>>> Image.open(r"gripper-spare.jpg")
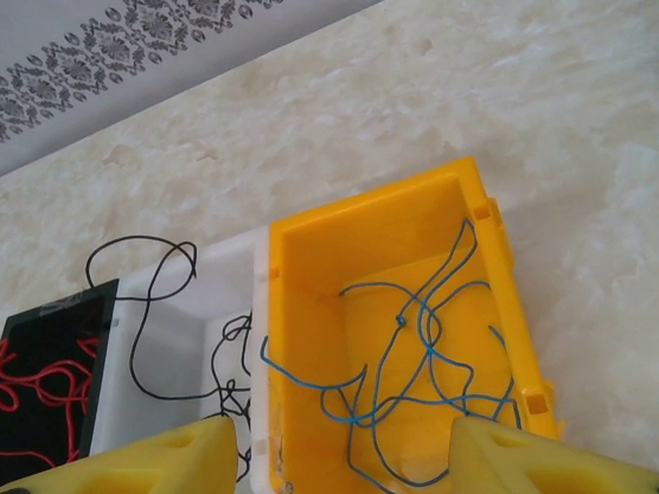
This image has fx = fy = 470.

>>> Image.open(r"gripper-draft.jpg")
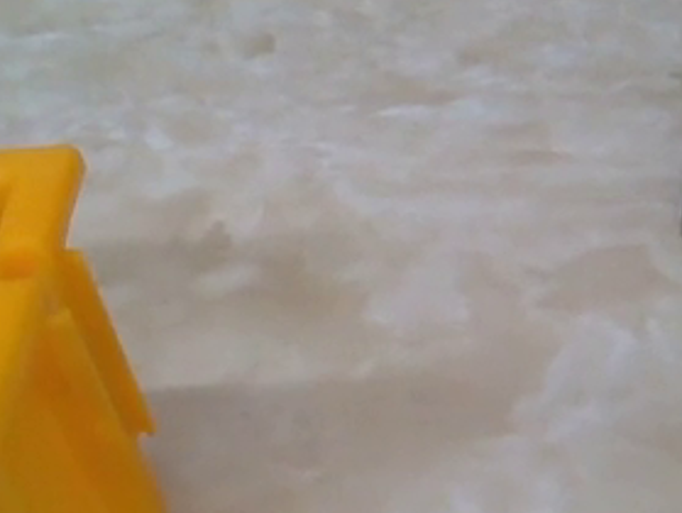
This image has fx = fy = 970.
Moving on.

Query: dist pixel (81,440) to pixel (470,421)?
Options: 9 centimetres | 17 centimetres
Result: 9 centimetres
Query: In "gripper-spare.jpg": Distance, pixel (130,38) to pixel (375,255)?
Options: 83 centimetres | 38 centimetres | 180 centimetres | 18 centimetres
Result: 38 centimetres
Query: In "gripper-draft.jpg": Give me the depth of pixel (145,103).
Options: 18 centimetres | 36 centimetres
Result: 36 centimetres
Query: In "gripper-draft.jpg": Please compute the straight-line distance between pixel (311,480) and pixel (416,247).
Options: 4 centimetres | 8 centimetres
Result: 8 centimetres
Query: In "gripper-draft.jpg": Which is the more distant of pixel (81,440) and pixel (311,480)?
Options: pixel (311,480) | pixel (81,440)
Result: pixel (311,480)
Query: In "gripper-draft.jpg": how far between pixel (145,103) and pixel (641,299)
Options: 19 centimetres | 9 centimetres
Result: 19 centimetres
